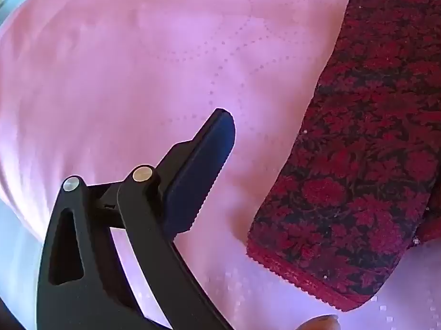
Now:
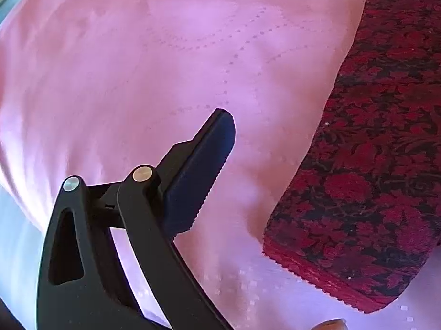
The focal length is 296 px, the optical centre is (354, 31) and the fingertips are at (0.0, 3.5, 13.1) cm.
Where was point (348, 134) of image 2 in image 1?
[324, 142]
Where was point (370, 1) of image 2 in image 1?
[349, 12]
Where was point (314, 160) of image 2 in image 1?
[293, 167]
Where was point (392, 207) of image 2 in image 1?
[365, 210]
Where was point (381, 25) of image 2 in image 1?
[358, 36]
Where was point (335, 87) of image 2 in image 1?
[314, 97]
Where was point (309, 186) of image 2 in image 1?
[288, 191]
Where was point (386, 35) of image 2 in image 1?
[364, 45]
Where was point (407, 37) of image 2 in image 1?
[383, 47]
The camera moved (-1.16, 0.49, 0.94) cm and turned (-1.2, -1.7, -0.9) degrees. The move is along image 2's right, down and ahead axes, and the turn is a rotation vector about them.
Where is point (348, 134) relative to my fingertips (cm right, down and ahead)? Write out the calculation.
In image 1: (324, 142)
Lens distortion: small
With the camera's turn undone = (324, 142) rotated by (1.2, 1.7, 0.9) degrees = (331, 134)
Disparity in x = 331 − 348 = -17 px
Pixels from centre = 331 − 354 = -23 px
Depth = (focal length × move right − pixels from centre × move ahead) / disparity = (296 × (-1.16) − (-23) × 0.94) / (-17) = (-343.36 − (-21.62)) / (-17) = -321.74 / (-17) = 18.9 cm
Right of the camera ≈ -0.5 cm
Down from the camera ≈ 6.9 cm
Offset = (right, down, depth) − fingertips = (-0.5, 6.9, 18.9) − (0.0, 3.5, 13.1) = (-0.5, 3.4, 5.8) cm
Would the fingertips close on that exact spot? no
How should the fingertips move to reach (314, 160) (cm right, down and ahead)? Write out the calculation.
In image 1: (293, 167)
Lens distortion: too large to triangulate
Depth by eye ≈ 17.4 cm
Right of the camera ≈ -2.6 cm
Down from the camera ≈ 8.2 cm
Offset = (right, down, depth) − fingertips = (-2.6, 8.2, 17.4) − (0.0, 3.5, 13.1) = (-2.6, 4.7, 4.3) cm
Would the fingertips close on that exact spot? no
